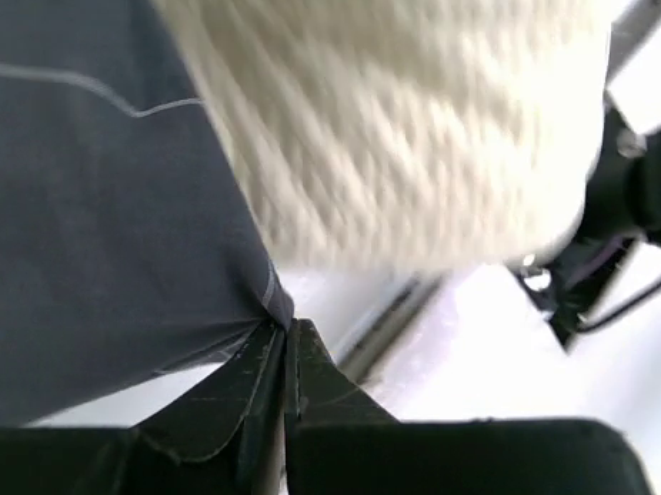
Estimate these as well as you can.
What's the distance to the pillowcase at (32,189) from the camera position, in centimeters? Answer: 21.1
What's the distance to the surface at (628,340) from the camera position, in centimeters? Answer: 51.5
What's the distance to the surface at (630,47) from the camera position, in centimeters? Answer: 54.9
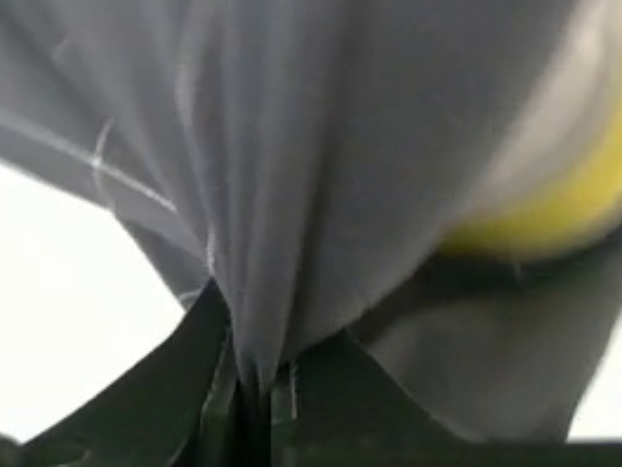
What's the distance to the surface at (323,411) from the camera position, in centimeters? Answer: 8.5
What's the distance to the surface at (104,237) from the camera position, in centimeters? Answer: 42.2
What's the distance to the surface at (88,310) from the camera position, in centimeters? Answer: 43.9
